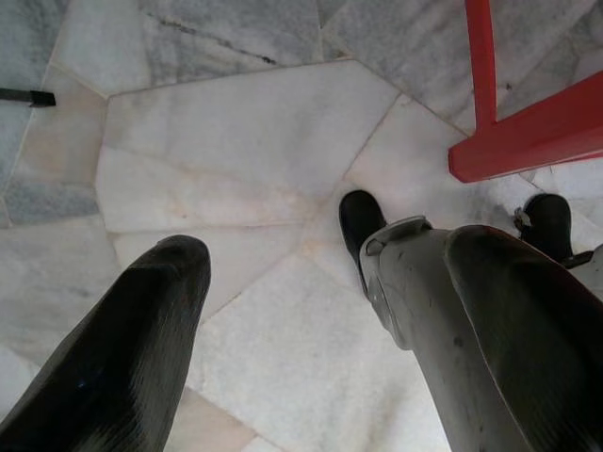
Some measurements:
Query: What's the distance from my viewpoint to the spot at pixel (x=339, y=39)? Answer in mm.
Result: Approx. 593 mm
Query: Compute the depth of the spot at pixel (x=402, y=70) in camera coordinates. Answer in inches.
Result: Approx. 23.4 in
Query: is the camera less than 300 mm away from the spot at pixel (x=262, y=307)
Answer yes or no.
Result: No
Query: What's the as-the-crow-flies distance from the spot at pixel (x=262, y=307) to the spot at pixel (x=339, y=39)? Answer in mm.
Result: Approx. 454 mm
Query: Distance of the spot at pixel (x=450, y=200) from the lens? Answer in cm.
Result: Approx. 61.5 cm
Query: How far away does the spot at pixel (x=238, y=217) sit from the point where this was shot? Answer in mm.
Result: Approx. 638 mm
